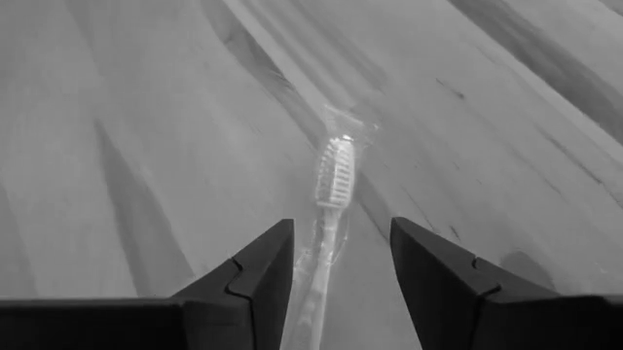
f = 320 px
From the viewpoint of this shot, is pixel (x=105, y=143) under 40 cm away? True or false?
true
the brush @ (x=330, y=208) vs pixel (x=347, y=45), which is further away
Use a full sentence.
Between the brush @ (x=330, y=208) and pixel (x=347, y=45), the one lying at greater depth is pixel (x=347, y=45).
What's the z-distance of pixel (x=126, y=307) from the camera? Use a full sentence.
Relative to the camera, pixel (x=126, y=307) sits at a depth of 3.4 cm.
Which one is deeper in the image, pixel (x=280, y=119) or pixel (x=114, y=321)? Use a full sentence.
As for pixel (x=114, y=321) and pixel (x=280, y=119), the farther away is pixel (x=280, y=119).
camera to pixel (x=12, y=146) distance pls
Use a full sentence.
The camera's distance to pixel (x=12, y=146) comes out to 20.3 cm.
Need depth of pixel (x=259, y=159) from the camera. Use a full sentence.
The distance from the camera to pixel (x=259, y=159) is 16.1 cm.
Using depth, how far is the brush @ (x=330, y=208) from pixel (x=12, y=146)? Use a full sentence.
A straight line from the brush @ (x=330, y=208) to pixel (x=12, y=146) would be 21.5 cm long.
